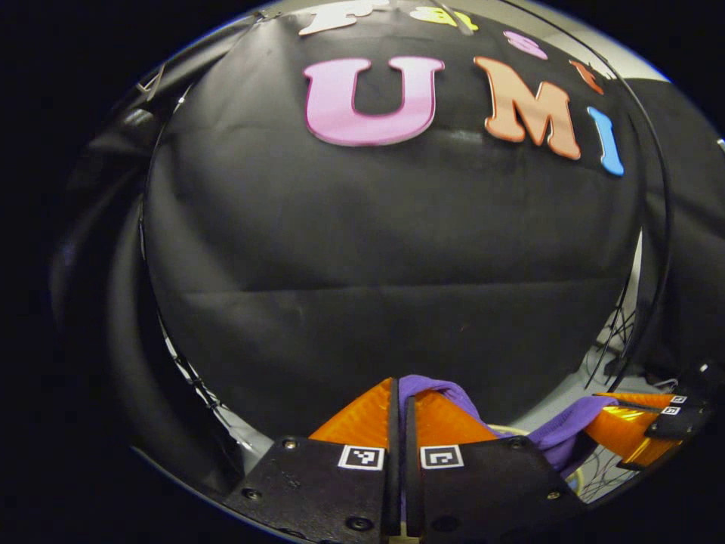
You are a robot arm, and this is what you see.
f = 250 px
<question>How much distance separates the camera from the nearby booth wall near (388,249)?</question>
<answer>39.7 cm</answer>
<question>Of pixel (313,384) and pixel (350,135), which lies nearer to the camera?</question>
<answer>pixel (350,135)</answer>
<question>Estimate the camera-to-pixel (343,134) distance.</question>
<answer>35.1 cm</answer>
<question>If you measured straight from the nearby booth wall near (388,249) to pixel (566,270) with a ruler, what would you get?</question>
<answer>40.3 cm</answer>
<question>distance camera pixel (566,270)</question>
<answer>39.4 cm</answer>
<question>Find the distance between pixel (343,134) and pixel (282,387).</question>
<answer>54.9 cm</answer>
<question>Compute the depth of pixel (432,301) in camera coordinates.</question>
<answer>41.6 cm</answer>
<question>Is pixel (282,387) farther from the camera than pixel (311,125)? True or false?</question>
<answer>true</answer>
